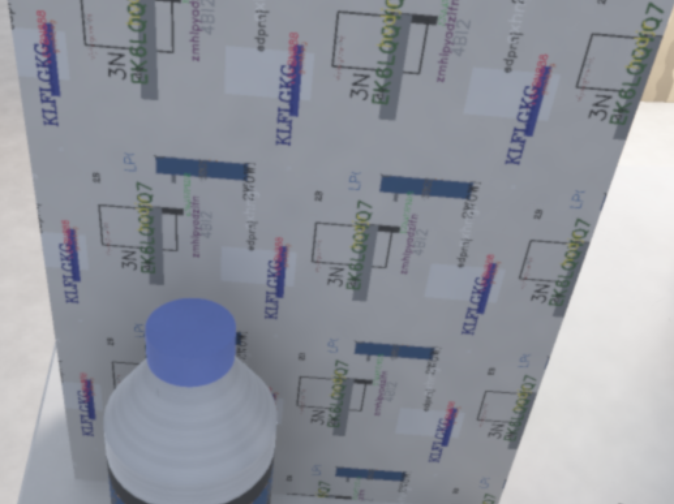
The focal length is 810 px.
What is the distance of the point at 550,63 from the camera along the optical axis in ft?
0.834

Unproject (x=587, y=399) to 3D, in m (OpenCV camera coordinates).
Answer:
(0.140, 0.082, 0.457)

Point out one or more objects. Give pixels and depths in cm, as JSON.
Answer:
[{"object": "bottle", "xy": [190, 440], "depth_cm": 26.7}]

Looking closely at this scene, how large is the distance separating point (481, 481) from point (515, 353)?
8.1cm

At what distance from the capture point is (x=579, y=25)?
24.7cm

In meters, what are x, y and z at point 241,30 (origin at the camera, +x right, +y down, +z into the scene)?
(-0.029, -0.068, 0.247)

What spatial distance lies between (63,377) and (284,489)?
0.117 metres

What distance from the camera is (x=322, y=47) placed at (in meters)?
0.251

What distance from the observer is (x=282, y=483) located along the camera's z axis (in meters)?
0.378

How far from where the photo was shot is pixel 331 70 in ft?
0.838

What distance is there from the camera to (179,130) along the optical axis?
26.8cm

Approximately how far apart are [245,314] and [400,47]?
12.3cm

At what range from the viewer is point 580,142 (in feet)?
0.889

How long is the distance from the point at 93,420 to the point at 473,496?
0.179 meters

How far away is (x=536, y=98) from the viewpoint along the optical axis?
261 millimetres
